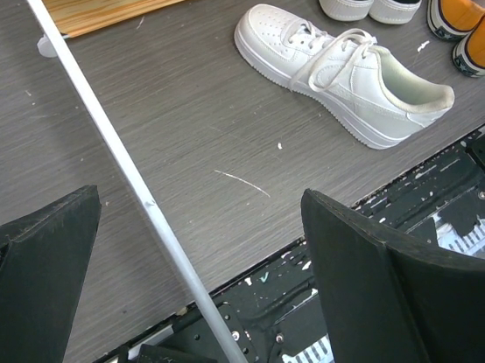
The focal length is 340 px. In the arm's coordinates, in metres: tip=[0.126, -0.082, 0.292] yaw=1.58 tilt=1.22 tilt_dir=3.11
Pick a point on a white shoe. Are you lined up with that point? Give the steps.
White shoe: pixel (351, 74)
Spot straight below the gripper: (176, 243)
Gap right in the image ≈ 0.198 m
Gap up in the image ≈ 0.189 m
Image right, in the arm's axes = (cos(yaw), sin(yaw)) = (cos(1.58), sin(1.58)) = (-0.009, 1.000)
Image up, in the arm's axes = (-sin(yaw), cos(yaw)) = (-1.000, -0.009)
Move = gap right × image right + gap up × image up = 0.198 × (-0.009, 1.000) + 0.189 × (-1.000, -0.009) = (-0.191, 0.196) m
Target = tip + move = (0.126, -0.082) + (-0.191, 0.196) = (-0.065, 0.114) m
Length of the move = √((-0.191)² + 0.196²) = 0.274 m
Lined up (within 0.02 m)? 0.274 ≥ 0.02, so no
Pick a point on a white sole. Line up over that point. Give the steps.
White sole: pixel (369, 136)
Spot straight below the gripper: (176, 243)
Gap right in the image ≈ 0.252 m
Gap up in the image ≈ 0.141 m
Image right, in the arm's axes = (cos(yaw), sin(yaw)) = (cos(1.58), sin(1.58)) = (-0.009, 1.000)
Image up, in the arm's axes = (-sin(yaw), cos(yaw)) = (-1.000, -0.009)
Move = gap right × image right + gap up × image up = 0.252 × (-0.009, 1.000) + 0.141 × (-1.000, -0.009) = (-0.143, 0.251) m
Target = tip + move = (0.126, -0.082) + (-0.143, 0.251) = (-0.017, 0.169) m
Length of the move = √((-0.143)² + 0.251²) = 0.289 m
Lined up before the move (within 0.02 m)? 0.289 ≥ 0.02, so no
